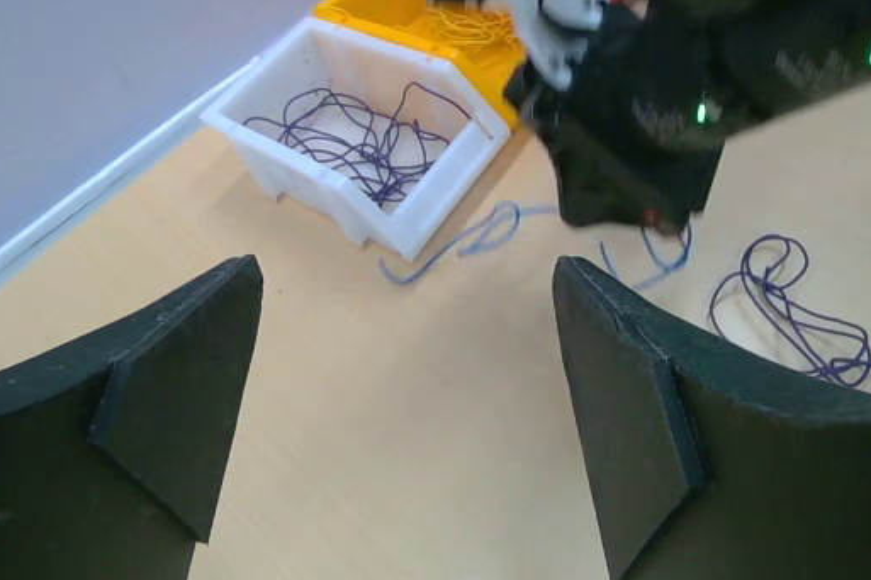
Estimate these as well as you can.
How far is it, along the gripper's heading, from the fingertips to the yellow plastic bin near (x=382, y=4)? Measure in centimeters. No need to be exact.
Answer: Still 40 cm.
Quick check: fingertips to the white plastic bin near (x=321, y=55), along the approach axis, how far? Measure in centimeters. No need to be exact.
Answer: 34 cm.
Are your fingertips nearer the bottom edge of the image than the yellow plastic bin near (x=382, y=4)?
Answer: Yes.
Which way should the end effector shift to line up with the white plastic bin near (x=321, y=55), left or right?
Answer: Confirmed: left.
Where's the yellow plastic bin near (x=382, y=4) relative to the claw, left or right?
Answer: Should be left.
